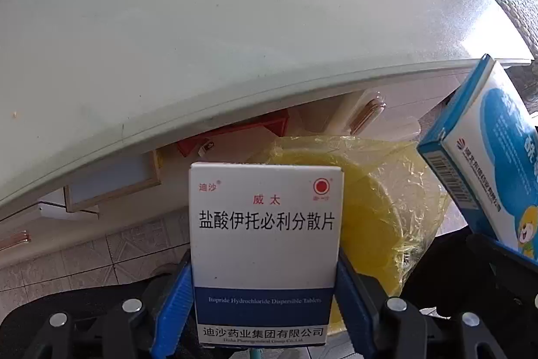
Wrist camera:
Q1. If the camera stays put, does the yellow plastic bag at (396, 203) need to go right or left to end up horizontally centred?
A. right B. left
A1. B.

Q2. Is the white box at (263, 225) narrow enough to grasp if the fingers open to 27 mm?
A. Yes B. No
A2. B.

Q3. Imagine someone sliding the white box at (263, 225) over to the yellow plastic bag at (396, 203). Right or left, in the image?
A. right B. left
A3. A.

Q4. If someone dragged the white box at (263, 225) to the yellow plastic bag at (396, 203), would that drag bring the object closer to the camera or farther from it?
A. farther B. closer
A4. A.

